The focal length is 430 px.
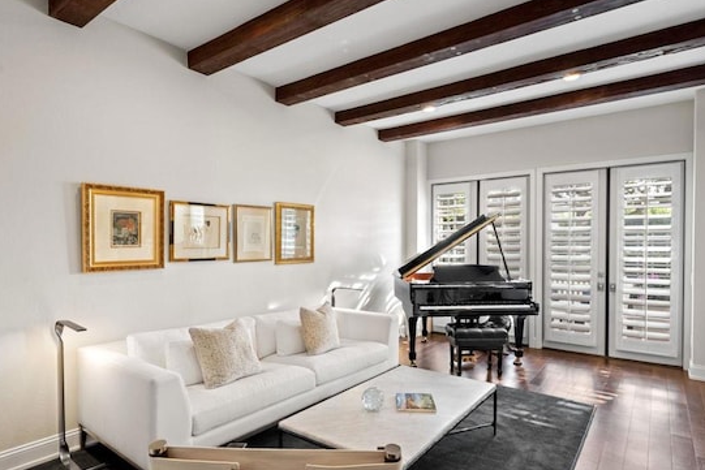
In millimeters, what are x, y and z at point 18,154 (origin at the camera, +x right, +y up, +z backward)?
(-2044, 498, -2685)

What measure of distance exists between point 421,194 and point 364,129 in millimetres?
1427

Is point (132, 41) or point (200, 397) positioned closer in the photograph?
point (200, 397)

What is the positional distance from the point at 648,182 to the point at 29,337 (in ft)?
19.5

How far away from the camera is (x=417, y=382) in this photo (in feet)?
10.1

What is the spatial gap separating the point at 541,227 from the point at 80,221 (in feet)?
16.6

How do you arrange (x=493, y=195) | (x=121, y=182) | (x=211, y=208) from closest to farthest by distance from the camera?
(x=121, y=182) → (x=211, y=208) → (x=493, y=195)

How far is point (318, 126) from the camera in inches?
194

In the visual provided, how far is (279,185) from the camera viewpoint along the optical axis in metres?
4.41

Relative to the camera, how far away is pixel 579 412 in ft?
11.3

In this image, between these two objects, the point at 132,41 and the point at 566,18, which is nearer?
the point at 566,18

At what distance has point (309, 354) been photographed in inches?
146

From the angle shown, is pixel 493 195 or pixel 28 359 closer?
pixel 28 359

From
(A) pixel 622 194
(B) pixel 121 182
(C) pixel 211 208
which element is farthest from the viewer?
(A) pixel 622 194

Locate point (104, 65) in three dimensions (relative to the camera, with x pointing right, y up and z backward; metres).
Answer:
(-1.75, 1.20, -3.07)

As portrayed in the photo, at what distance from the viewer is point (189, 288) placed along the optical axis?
3612 mm

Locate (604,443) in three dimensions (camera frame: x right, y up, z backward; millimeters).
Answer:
(1763, -1458, -2937)

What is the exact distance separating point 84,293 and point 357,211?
3206mm

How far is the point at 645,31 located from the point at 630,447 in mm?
2999

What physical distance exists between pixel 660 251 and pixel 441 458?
3726 millimetres

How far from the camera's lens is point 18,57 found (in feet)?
8.82

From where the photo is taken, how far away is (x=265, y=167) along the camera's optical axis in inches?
168

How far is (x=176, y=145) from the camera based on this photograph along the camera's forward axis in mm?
3498
